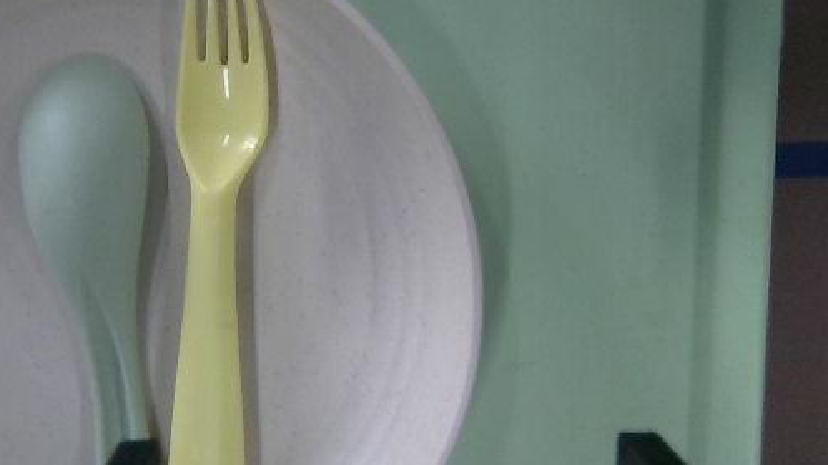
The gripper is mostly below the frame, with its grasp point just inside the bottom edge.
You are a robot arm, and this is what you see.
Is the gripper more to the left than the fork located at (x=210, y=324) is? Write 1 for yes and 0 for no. 0
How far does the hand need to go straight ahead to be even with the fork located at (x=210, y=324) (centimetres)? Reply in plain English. The approach-axis offset between the TCP and the fork located at (x=210, y=324) is 5.3 centimetres.
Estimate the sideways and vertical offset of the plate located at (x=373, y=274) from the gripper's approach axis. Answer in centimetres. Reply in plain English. The sideways and vertical offset from the gripper's axis to the plate located at (x=373, y=274) is 0.1 centimetres right and 2.5 centimetres up.
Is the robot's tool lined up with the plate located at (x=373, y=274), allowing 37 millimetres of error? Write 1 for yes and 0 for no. 1
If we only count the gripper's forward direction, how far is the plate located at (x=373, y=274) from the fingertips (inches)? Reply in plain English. To be level with the plate located at (x=373, y=274), the gripper must still advance 2.4 inches.
